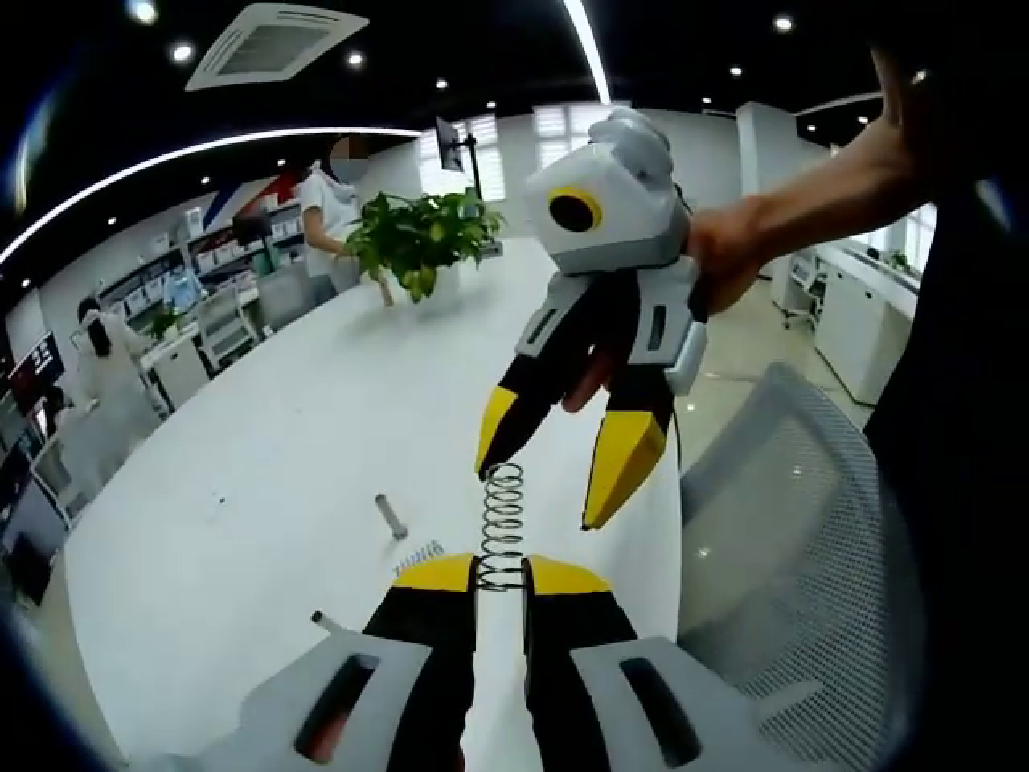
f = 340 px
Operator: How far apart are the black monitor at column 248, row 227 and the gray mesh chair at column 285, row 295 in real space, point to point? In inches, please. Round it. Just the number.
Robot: 64
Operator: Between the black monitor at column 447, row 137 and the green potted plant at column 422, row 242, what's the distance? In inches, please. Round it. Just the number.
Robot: 63
